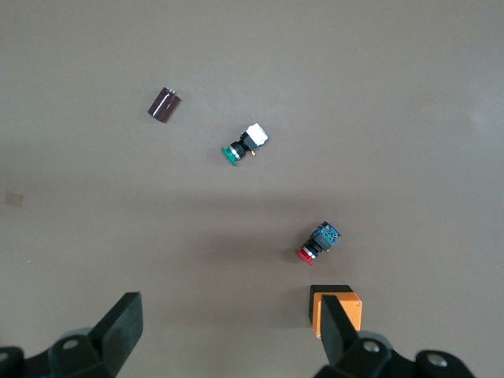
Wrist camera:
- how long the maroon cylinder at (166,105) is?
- approx. 53 mm
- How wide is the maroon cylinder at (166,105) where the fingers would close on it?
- approx. 33 mm
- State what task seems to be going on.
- The gripper seems to be getting ready to pick up or sort small parts lying on a grey surface.
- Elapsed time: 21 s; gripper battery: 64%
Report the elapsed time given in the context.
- The elapsed time is 21 s.
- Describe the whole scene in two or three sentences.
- A pair of black gripper fingers reaches in from the bottom of the view over a plain grey surface. A dark maroon cylinder, a small part with a green cap and another with a red cap lie spread out on it. An orange and black object sits near the right-hand finger.
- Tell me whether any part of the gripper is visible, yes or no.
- Yes, its black fingers are.
